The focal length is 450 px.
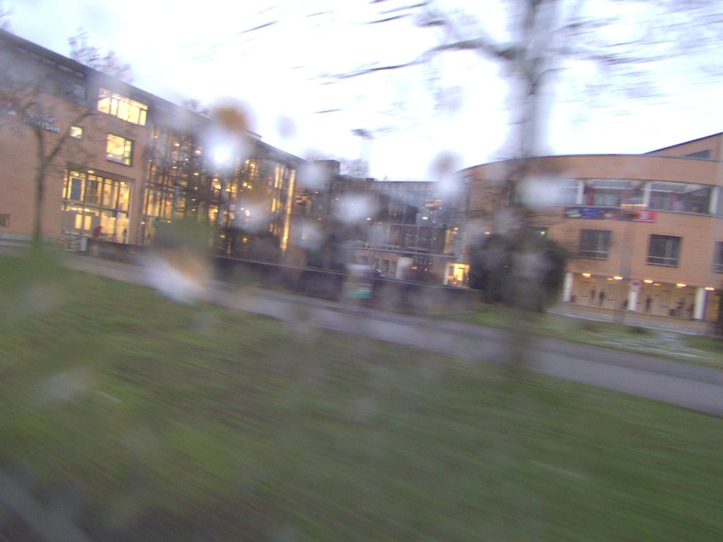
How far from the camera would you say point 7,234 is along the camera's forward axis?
33225 mm

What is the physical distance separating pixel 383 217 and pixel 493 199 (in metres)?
5.03

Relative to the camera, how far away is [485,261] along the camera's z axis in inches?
766

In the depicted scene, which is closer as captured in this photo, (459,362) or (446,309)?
(459,362)

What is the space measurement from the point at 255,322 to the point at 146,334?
208cm

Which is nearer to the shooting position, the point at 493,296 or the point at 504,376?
the point at 504,376

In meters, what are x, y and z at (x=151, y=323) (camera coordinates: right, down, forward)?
(-3.45, 0.83, 7.35)

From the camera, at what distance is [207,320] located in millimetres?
7964

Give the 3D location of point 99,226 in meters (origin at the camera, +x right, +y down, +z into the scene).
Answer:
(-21.36, -3.49, 36.73)

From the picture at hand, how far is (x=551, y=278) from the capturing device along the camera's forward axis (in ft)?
58.2

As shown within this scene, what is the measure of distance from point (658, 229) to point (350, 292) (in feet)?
114

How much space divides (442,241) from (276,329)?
453 inches

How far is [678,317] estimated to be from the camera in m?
38.6

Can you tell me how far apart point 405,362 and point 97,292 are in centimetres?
738

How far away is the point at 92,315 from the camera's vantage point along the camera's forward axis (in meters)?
7.46

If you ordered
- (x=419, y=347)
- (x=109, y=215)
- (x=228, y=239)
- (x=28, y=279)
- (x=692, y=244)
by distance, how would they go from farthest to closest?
(x=109, y=215) > (x=692, y=244) > (x=228, y=239) > (x=28, y=279) > (x=419, y=347)

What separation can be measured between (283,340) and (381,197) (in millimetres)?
14897

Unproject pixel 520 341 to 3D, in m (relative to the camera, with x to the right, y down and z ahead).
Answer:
(1.82, 0.77, 5.07)

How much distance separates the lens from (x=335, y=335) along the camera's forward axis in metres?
7.65

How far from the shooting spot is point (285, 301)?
41.2 ft

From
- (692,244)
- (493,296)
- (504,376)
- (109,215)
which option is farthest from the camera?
(109,215)

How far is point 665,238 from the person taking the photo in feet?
119

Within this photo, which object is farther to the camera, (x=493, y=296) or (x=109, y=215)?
(x=109, y=215)
